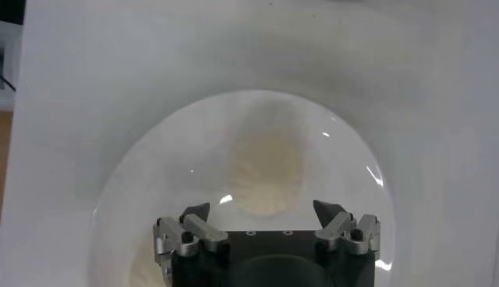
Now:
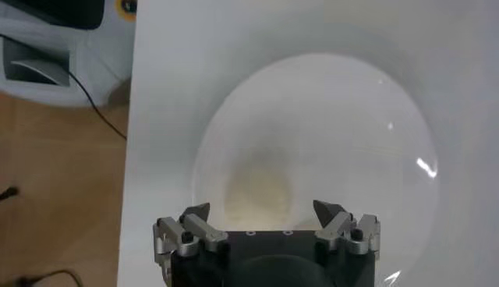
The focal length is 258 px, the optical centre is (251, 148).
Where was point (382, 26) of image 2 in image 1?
[340, 58]
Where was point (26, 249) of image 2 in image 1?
out of view
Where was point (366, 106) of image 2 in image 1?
[316, 152]
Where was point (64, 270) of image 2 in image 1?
out of view
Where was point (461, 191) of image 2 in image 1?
[421, 246]
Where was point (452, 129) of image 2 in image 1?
[414, 177]
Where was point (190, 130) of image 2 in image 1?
[94, 177]
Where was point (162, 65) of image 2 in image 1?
[59, 94]
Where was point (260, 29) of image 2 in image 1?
[191, 54]
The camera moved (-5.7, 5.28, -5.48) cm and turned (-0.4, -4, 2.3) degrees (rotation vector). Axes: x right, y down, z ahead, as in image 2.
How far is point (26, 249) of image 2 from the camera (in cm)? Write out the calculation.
In image 1: out of view, so can't triangulate
Depth ≈ 100.7 cm
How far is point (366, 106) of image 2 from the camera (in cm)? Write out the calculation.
In image 1: (316, 152)
Lens distortion: small
Without the rotation = (316, 152) rotated by (0.4, 4, -2.3) degrees = (336, 147)
Disparity in y = 147 - 106 = 41 px
Pixels from centre = 147 - 148 = -1 px
Depth = (focal length * move down - pixels from centre * move ahead) / disparity = (258 * 5.28 - (-1) * (-5.48)) / 41 = (1362.24 - 5.48) / 41 = 1356.76 / 41 = 33.1 cm
